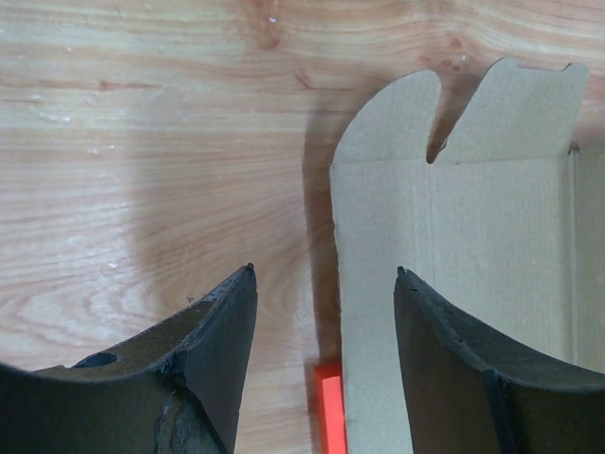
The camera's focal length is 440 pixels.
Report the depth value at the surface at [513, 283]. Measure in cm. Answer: ~22.1 centimeters
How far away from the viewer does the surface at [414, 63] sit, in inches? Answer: ~7.8 inches
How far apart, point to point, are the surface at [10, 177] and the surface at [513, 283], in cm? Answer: ~22.6 centimeters
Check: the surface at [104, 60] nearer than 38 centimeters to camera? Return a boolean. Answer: True
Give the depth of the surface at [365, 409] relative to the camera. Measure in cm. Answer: ~19.0 centimeters
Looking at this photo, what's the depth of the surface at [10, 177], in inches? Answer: ~6.3 inches
